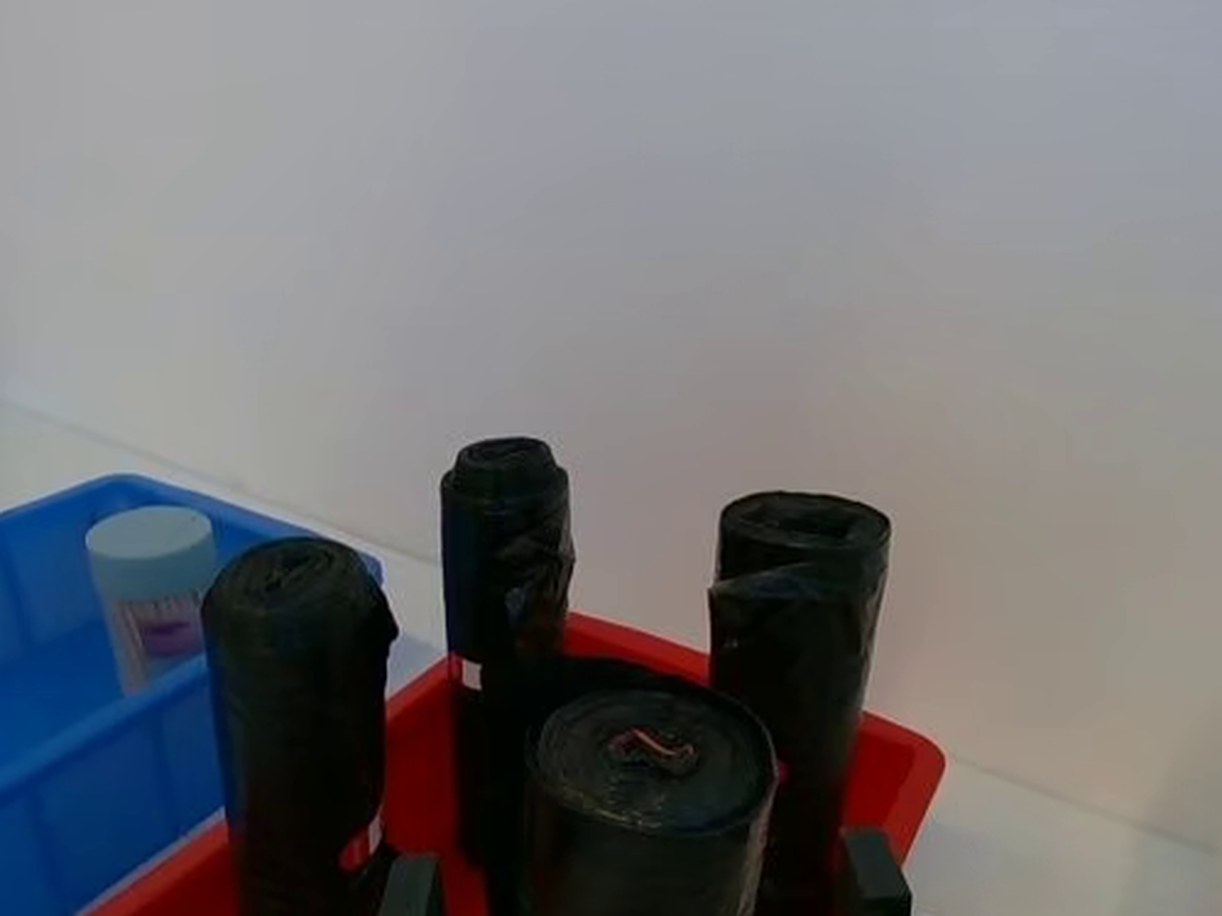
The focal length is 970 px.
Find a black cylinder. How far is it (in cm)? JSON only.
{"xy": [297, 623], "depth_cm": 20.8}
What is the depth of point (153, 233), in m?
0.581
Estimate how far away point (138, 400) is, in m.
0.657
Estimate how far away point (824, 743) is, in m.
0.278
